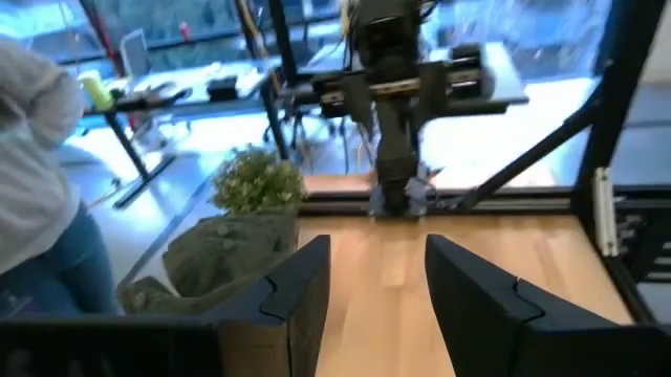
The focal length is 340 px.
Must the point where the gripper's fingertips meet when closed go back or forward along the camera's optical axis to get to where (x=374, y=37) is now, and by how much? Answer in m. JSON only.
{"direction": "forward", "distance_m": 0.246}

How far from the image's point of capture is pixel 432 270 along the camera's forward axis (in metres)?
0.10

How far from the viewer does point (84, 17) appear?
319.9 centimetres

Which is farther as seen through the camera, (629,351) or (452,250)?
(452,250)

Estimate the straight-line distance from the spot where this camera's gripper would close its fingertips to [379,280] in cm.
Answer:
53.5

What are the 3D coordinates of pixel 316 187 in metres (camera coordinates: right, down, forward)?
(-0.058, -0.011, 0.880)

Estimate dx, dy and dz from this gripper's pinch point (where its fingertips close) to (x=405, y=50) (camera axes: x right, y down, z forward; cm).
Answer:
(6.2, -17.2, 25.6)

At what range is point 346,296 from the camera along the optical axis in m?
0.60

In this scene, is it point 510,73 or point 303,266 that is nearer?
point 303,266

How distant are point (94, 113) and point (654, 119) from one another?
3834mm

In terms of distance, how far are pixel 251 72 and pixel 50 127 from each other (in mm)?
1460

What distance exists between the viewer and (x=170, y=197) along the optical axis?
8.701 ft

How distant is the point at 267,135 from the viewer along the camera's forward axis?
3.28 metres

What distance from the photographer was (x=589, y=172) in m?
0.61

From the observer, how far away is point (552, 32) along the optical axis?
9.256 feet

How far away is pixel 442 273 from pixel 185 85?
2378 mm

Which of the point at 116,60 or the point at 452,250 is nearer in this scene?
the point at 452,250

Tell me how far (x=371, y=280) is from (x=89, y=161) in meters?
3.88

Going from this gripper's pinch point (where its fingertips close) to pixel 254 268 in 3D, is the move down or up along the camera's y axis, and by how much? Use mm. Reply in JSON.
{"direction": "down", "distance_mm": 90}

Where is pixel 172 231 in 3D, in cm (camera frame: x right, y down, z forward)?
(-113.0, 27.1, 229.7)

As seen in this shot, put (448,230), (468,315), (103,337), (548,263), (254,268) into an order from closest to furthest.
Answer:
(103,337) → (468,315) → (254,268) → (548,263) → (448,230)

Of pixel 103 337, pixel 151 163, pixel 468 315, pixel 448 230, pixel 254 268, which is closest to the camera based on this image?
pixel 103 337

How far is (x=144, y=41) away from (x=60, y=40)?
770 millimetres

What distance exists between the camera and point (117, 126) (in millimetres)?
2717

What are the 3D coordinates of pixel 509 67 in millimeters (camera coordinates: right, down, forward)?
(590, -432, 1168)

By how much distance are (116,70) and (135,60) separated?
35.8cm

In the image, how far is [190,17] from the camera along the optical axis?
3274 mm
